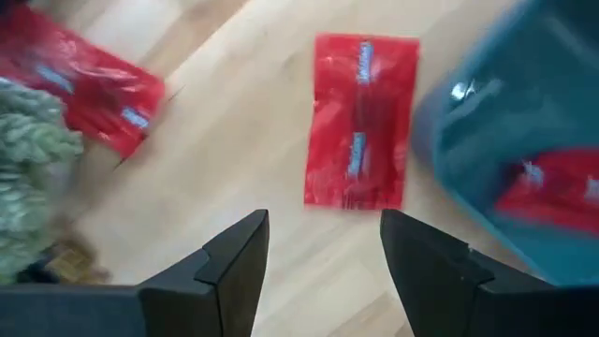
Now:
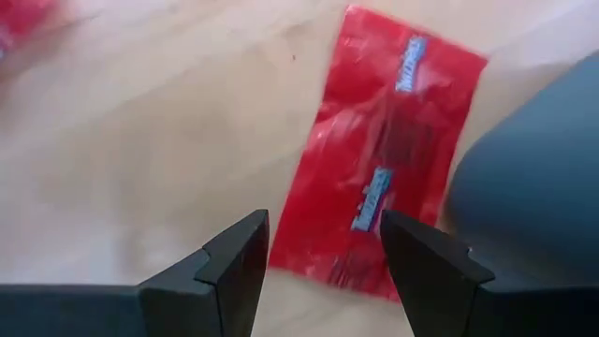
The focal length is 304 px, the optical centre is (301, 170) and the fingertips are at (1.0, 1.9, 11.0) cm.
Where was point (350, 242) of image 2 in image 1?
[349, 181]
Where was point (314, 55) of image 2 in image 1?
[303, 73]
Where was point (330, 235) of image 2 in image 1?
[336, 179]
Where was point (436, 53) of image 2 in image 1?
[381, 48]
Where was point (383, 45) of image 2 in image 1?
[343, 55]
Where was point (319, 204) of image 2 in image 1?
[325, 162]
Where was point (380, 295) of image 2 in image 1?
[378, 209]
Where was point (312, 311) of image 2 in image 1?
[337, 226]
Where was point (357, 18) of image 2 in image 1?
[322, 43]
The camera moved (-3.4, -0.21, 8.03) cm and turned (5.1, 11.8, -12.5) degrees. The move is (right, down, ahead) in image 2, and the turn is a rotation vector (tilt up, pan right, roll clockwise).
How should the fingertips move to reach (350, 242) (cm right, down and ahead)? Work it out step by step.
Same point in image 1: (349, 181)
Lens distortion: small
Without the rotation = (349, 181) rotated by (-5.1, -11.8, 12.5) degrees = (280, 211)
Parallax in x = 280 − 350 = -70 px
Pixels from centre = 280 − 301 = -21 px
Depth = (focal length × move right − pixels from centre × move ahead) / parallax = (304 × (-3.4) − (-21) × 8.03) / (-70) = (-1033.6 − (-168.63)) / (-70) = -864.97 / (-70) = 12.4 cm
Right of the camera = (x − centre x) × depth / focal length = (350 − 301) × 12.4 / 304 = 2.0 cm
Down from the camera = (y − centre y) × depth / focal length = (242 − 170) × 12.4 / 304 = 2.9 cm
From the fingertips = (right, down, depth) − fingertips = (2.0, 2.9, 12.4) − (1.0, 1.9, 11.0) = (1.0, 1.0, 1.4) cm
Between the fingers? maybe
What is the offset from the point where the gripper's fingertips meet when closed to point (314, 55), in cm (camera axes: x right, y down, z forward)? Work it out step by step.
Same point in image 1: (303, 73)
Lens distortion: small
Without the rotation = (303, 73) rotated by (-5.1, -11.8, 12.5) degrees = (259, 97)
Parallax in x = 259 − 314 = -55 px
Pixels from centre = 259 − 301 = -42 px
Depth = (focal length × move right − pixels from centre × move ahead) / parallax = (304 × (-3.4) − (-42) × 8.03) / (-55) = (-1033.6 − (-337.26)) / (-55) = -696.34 / (-55) = 12.7 cm
Right of the camera = (x − centre x) × depth / focal length = (314 − 301) × 12.7 / 304 = 0.5 cm
Down from the camera = (y − centre y) × depth / focal length = (55 − 170) × 12.7 / 304 = -4.8 cm
From the fingertips = (right, down, depth) − fingertips = (0.5, -4.8, 12.7) − (1.0, 1.9, 11.0) = (-0.5, -6.7, 1.7) cm
Between the fingers? no
